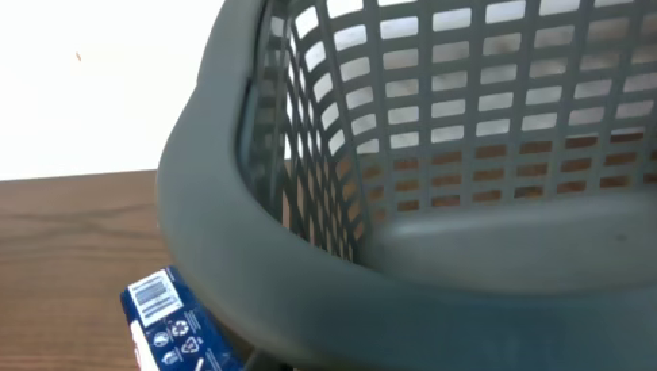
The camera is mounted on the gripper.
From where the picture was taken, the spot at pixel (567,266) is about 14.6 inches away.
The spot at pixel (477,104) lies at roughly 13.6 inches from the camera.
The photo places the spot at pixel (395,7) at a depth of 11.5 inches.
The distance of the spot at pixel (268,352) from the spot at pixel (477,104) is about 12.3 inches.
Of the spot at pixel (268,352) and the spot at pixel (644,188), the more distant from the viewpoint is the spot at pixel (644,188).
From the lens, the spot at pixel (590,233) is about 15.2 inches away.
From where the picture was taken, the spot at pixel (502,241) is about 15.6 inches away.
distance from the spot at pixel (395,7) to the spot at pixel (644,188) is roughly 11.1 inches
